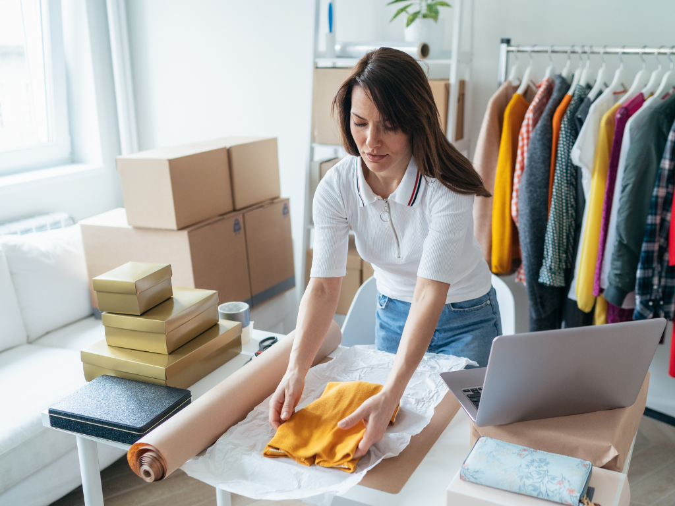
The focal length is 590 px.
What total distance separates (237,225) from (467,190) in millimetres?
1294

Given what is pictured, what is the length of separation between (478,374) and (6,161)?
99.1 inches

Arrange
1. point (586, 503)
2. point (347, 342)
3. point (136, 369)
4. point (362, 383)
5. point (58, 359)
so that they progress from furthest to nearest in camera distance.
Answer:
point (58, 359)
point (347, 342)
point (136, 369)
point (362, 383)
point (586, 503)

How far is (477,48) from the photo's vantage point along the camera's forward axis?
2520mm

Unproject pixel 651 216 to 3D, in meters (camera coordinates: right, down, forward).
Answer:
(0.99, -0.12, 1.85)

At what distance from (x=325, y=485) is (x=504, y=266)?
1.57m

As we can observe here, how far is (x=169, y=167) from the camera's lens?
1934 millimetres

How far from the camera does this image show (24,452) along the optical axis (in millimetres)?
1643

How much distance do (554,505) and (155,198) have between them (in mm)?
1637

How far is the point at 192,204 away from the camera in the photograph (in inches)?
80.7

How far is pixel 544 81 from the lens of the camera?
2146 mm

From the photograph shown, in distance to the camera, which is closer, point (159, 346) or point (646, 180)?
point (159, 346)

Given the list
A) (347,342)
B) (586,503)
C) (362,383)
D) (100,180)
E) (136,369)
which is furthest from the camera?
(100,180)

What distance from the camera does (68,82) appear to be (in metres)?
3.05

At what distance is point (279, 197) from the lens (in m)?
2.54

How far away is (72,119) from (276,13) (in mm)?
1214

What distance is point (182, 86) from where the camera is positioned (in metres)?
3.16

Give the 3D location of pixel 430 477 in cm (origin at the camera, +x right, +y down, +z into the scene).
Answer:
(14, 33, 86)

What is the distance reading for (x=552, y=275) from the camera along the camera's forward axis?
209 cm

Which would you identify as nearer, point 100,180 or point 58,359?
point 58,359

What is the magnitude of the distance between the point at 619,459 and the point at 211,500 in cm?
139

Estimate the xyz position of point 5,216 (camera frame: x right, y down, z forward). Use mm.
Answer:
(-1439, -159, 2547)

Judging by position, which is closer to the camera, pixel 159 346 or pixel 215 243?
pixel 159 346
